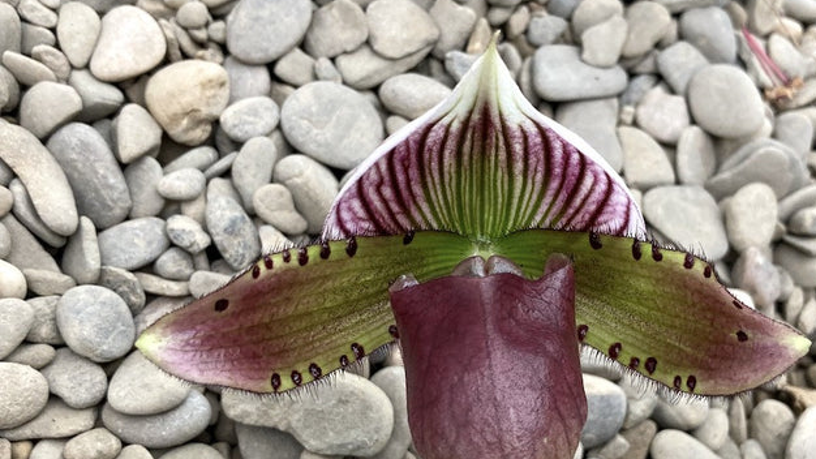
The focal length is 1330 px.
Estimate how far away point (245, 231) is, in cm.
25.2
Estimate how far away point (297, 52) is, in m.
0.277
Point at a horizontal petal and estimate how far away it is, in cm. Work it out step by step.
Location: (296, 313)
Opposite edges: (155, 363), (471, 248)
Size in the image = √((471 − 155)² + (363 − 248)²) = 336 px
Physical size ≈ 4.9 cm
Distance = focal length × physical size / size in the image = 1330 × 4.9 / 336 = 19.4 cm
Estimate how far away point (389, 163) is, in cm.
19.3
